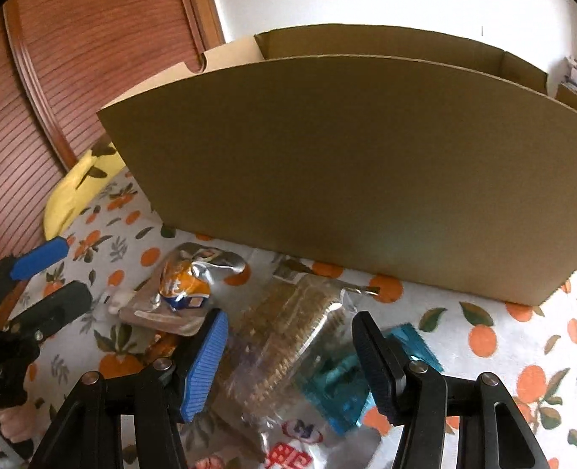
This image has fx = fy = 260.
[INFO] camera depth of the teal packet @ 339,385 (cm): 9.8
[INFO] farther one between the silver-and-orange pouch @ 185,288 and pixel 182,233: pixel 182,233
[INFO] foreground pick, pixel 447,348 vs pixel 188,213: pixel 447,348
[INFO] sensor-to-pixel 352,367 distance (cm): 10.2
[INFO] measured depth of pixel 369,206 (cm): 11.1
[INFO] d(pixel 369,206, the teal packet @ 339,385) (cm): 8.0
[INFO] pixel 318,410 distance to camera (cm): 9.4
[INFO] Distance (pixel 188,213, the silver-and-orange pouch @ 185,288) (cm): 6.0
